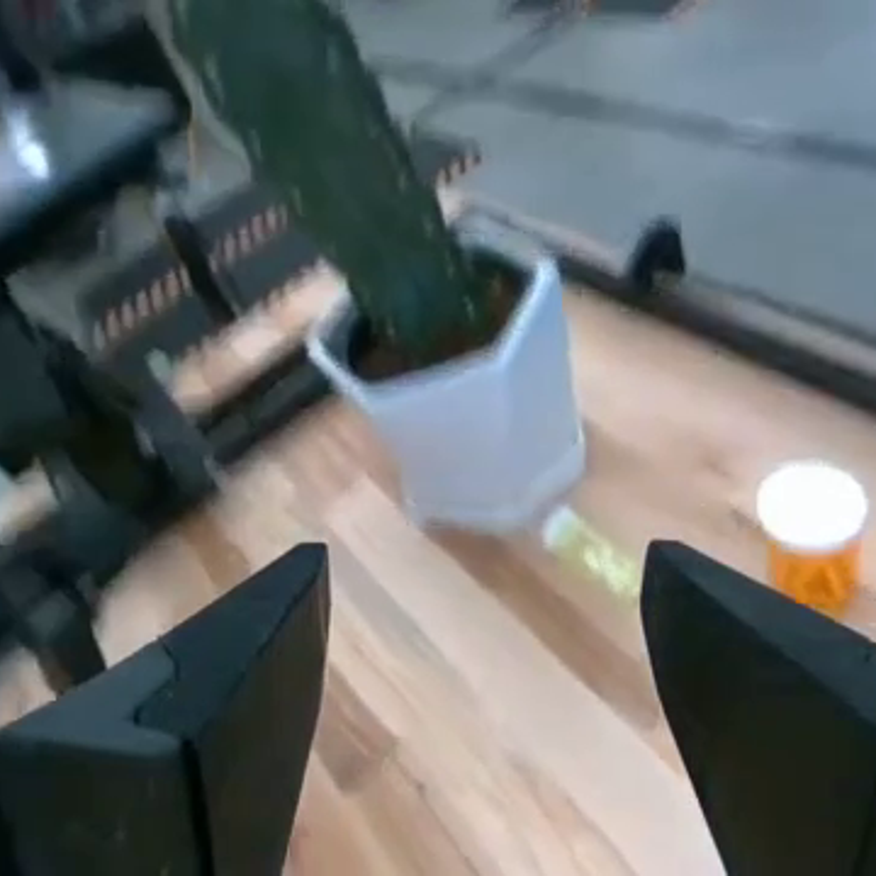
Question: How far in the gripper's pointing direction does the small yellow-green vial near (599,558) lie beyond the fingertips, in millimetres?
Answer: 305 millimetres.

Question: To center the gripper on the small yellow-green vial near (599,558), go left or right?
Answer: Right.

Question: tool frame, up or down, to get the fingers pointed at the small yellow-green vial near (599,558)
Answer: Down.

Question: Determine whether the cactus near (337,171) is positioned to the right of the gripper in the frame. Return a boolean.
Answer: False

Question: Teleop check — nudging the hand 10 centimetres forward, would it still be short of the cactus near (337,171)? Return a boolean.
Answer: True

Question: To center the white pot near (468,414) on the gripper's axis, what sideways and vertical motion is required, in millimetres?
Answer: Right 15 millimetres; down 79 millimetres.

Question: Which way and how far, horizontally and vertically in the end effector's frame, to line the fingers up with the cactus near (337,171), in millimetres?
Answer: Left 47 millimetres; up 45 millimetres.

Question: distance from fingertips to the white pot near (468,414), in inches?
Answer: 12.4 inches.

